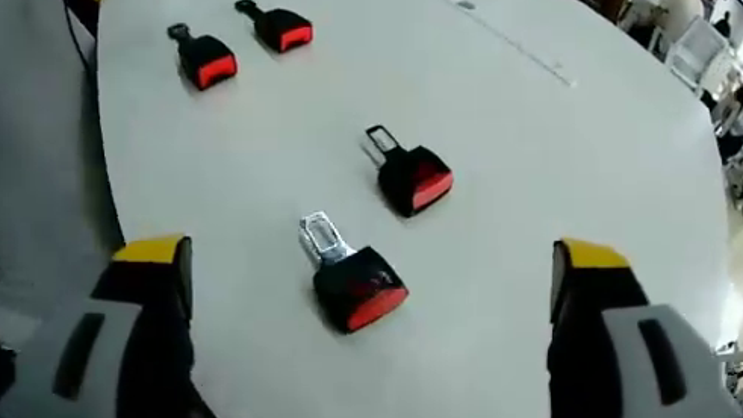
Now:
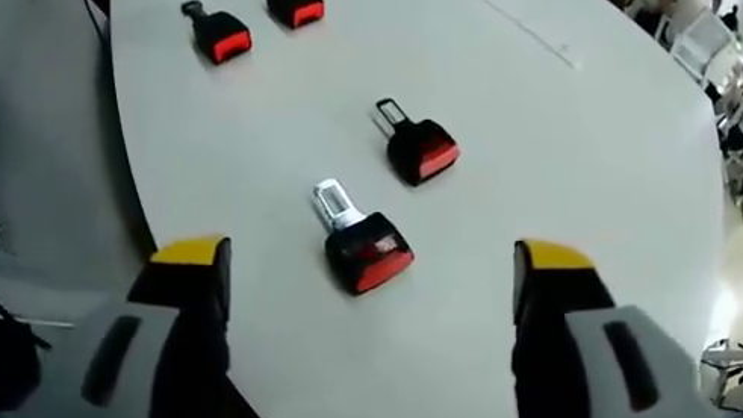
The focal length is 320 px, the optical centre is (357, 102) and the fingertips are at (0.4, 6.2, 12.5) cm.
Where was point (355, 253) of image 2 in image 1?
[345, 289]
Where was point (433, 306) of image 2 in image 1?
[430, 342]
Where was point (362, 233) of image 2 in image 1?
[352, 269]
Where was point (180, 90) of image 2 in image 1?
[165, 115]
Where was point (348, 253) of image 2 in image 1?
[338, 290]
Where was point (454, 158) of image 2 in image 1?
[448, 187]
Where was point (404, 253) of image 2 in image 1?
[397, 289]
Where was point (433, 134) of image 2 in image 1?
[426, 162]
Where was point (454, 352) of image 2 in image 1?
[455, 387]
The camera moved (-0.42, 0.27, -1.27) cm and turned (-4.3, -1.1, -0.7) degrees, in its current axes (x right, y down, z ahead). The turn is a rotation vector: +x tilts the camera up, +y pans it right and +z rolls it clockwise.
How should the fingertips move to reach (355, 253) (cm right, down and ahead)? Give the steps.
Same point in image 1: (345, 289)
Lens distortion: too large to triangulate
Depth by eye ~ 19.1 cm
Right of the camera ~ -0.1 cm
Down from the camera ~ 9.8 cm
From the fingertips = (right, down, depth) - fingertips = (-0.1, 9.8, 19.1) - (0.4, 6.2, 12.5) = (-0.5, 3.6, 6.6) cm
If I closed now, would that point be between the fingertips? no
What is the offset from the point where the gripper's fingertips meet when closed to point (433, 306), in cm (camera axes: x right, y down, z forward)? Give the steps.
Same point in image 1: (430, 342)
Lens distortion: too large to triangulate
Depth by eye ~ 19.0 cm
Right of the camera ~ 5.4 cm
Down from the camera ~ 14.6 cm
From the fingertips = (right, down, depth) - fingertips = (5.4, 14.6, 19.0) - (0.4, 6.2, 12.5) = (5.0, 8.4, 6.5) cm
If I closed now, would that point be between the fingertips? no
